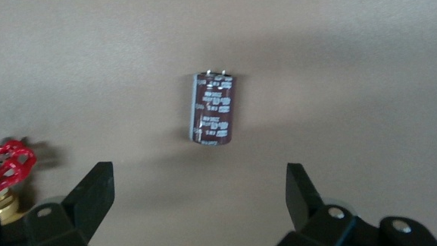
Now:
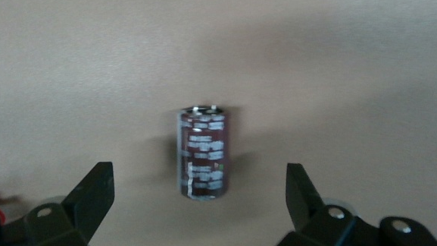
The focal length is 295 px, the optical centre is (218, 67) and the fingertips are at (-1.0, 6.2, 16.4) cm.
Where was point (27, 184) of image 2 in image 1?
[55, 131]
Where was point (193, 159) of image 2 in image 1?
[205, 111]
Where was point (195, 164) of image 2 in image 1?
[207, 114]
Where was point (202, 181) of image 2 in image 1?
[212, 129]
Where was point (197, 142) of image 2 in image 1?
[210, 97]
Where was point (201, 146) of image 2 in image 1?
[213, 100]
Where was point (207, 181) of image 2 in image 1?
[215, 130]
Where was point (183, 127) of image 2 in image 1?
[198, 85]
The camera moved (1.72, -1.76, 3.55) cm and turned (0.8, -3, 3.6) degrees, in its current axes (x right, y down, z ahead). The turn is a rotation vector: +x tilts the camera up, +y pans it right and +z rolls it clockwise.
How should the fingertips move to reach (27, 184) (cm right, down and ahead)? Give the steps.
Same point in image 1: (55, 131)
Lens distortion: small
Corrected for the turn = (55, 131) rotated by (-0.8, 3, -3.6) degrees = (78, 143)
Parallax in x = 78 - 27 = 51 px
Pixels from centre = 78 - 218 = -140 px
Depth = (focal length * move right - pixels from centre * move ahead) / parallax = (295 * 1.72 - (-140) * 3.55) / 51 = (507.4 - (-497)) / 51 = 1004.4 / 51 = 19.7 cm
Right of the camera = (x - centre x) * depth / focal length = (27 - 218) * 19.7 / 295 = -12.8 cm
Down from the camera = (y - centre y) * depth / focal length = (184 - 67) * 19.7 / 295 = 7.8 cm
Offset = (right, down, depth) - fingertips = (-12.8, 7.8, 19.7) - (-1.0, 6.2, 16.4) = (-11.8, 1.6, 3.3) cm
Between the fingers? no
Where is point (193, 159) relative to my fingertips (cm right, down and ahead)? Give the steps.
Same point in image 1: (205, 111)
Lens distortion: small
Corrected for the turn = (205, 111) rotated by (-0.8, 3, -3.6) degrees = (223, 115)
Parallax in y = 115 - 159 = -44 px
Pixels from centre = 115 - 67 = 48 px
Depth = (focal length * move down - pixels from centre * move ahead) / parallax = (295 * (-1.76) - 48 * 3.55) / (-44) = (-519.2 - 170.4) / (-44) = -689.6 / (-44) = 15.7 cm
Right of the camera = (x - centre x) * depth / focal length = (193 - 218) * 15.7 / 295 = -1.3 cm
Down from the camera = (y - centre y) * depth / focal length = (159 - 67) * 15.7 / 295 = 4.9 cm
Offset = (right, down, depth) - fingertips = (-1.3, 4.9, 15.7) - (-1.0, 6.2, 16.4) = (-0.3, -1.3, -0.7) cm
Between the fingers? maybe
